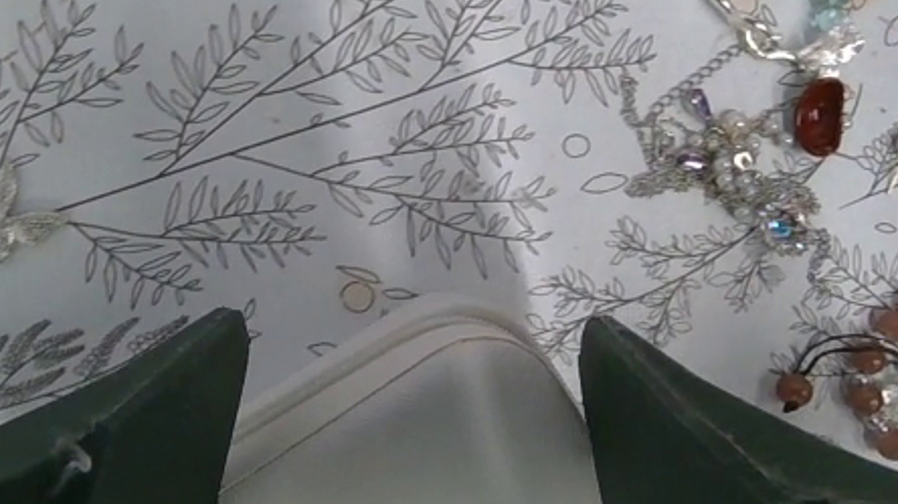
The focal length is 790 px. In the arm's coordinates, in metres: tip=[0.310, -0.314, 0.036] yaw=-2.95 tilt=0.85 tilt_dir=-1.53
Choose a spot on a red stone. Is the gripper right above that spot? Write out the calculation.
Red stone: at (818, 116)
Where the gripper would land: (381, 313)
Offset right in the picture: about 0.105 m
Offset up in the picture: about 0.047 m
Picture right, in the arm's axes = (cos(yaw), sin(yaw)) = (cos(-2.95), sin(-2.95)) = (-0.982, -0.190)
Picture up, in the arm's axes = (-sin(yaw), cos(yaw)) = (0.190, -0.982)
Move = offset right * picture right + offset up * picture up = 0.105 * (-0.982, -0.190) + 0.047 * (0.190, -0.982) = (-0.094, -0.066) m
Goal = tip + move = (0.310, -0.314) + (-0.094, -0.066) = (0.216, -0.380) m
Distance to move = sqrt((-0.094)^2 + (-0.066)^2) = 0.115 m
Lined up (within 0.02 m)? 0.115 >= 0.02, so no
